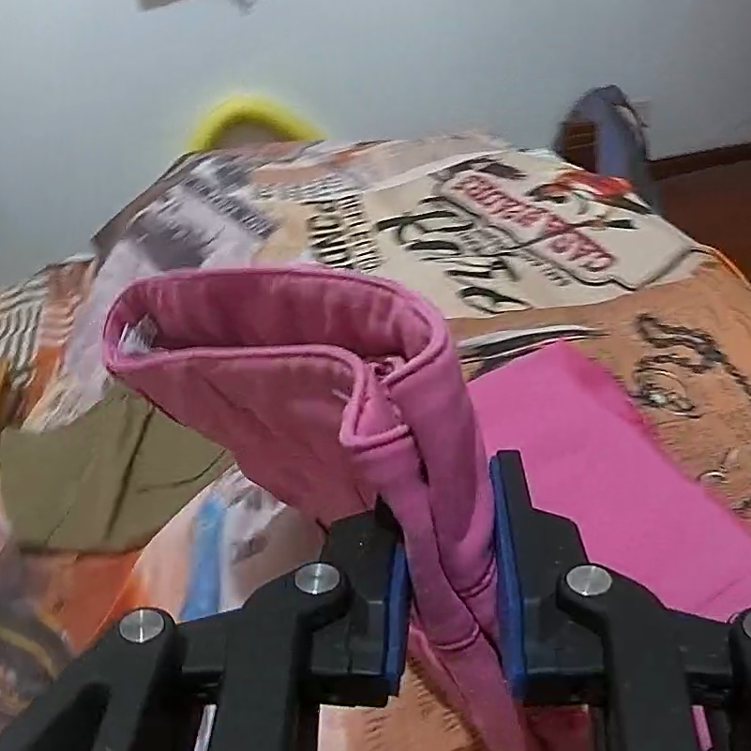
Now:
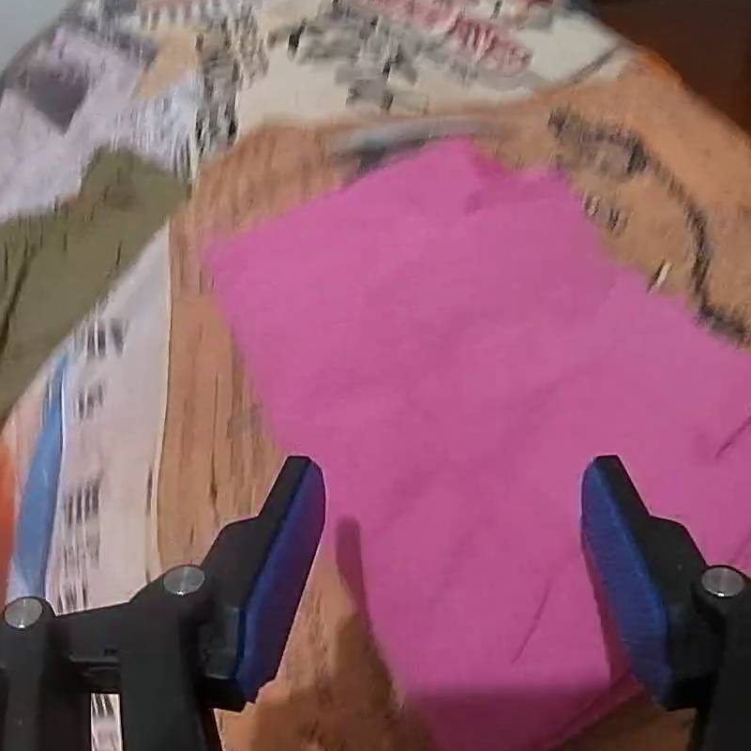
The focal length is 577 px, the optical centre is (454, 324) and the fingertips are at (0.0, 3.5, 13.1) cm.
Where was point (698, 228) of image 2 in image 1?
out of view
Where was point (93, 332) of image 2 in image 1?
[248, 488]
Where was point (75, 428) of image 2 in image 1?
[232, 572]
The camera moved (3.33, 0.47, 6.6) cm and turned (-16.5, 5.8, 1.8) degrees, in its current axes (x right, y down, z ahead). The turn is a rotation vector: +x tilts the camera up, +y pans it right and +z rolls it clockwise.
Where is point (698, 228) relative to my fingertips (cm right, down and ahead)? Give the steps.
Match in image 1: out of view, so can't triangulate
Estimated depth: about 32.8 cm
Right of the camera: about 15.0 cm
Down from the camera: about -5.9 cm
Offset = (right, down, depth) - fingertips = (15.0, -5.9, 32.8) - (0.0, 3.5, 13.1) = (15.0, -9.4, 19.7) cm
Would closing now pinch that exact spot? no
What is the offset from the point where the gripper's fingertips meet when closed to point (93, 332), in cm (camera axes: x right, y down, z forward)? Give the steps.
Match in image 1: (248, 488)
Lens distortion: too large to triangulate
Estimated depth: about 25.6 cm
Right of the camera: about -18.6 cm
Down from the camera: about 0.4 cm
Offset = (right, down, depth) - fingertips = (-18.6, 0.4, 25.6) - (0.0, 3.5, 13.1) = (-18.6, -3.1, 12.5) cm
Would closing now pinch that exact spot? no
